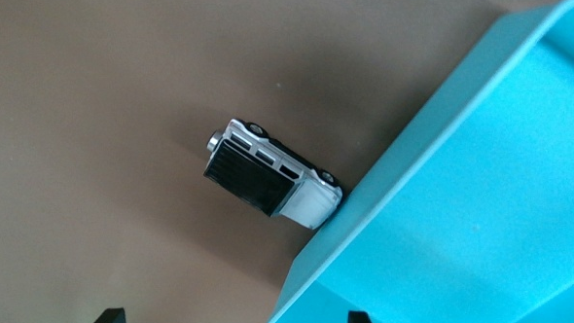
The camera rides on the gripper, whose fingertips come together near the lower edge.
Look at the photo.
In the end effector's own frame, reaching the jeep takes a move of 2cm right, 5cm up and 16cm forward.
